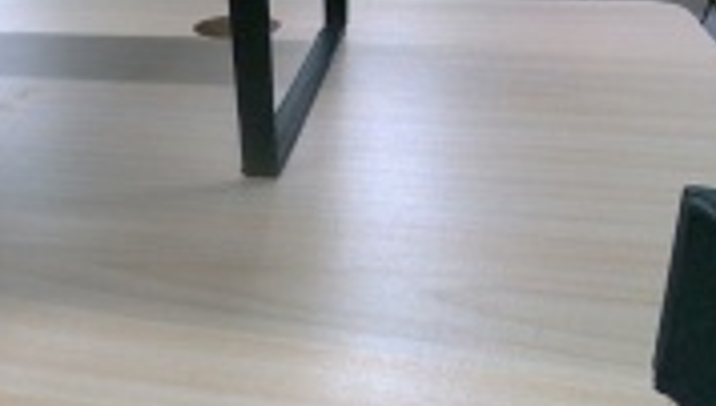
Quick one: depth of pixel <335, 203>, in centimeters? 35.9 cm
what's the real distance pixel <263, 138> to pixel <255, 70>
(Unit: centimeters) 3.2 cm
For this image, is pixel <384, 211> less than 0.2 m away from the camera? no
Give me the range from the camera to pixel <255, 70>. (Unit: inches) 13.9 in
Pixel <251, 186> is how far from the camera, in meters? 0.371 m
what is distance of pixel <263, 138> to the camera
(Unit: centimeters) 36.9 cm
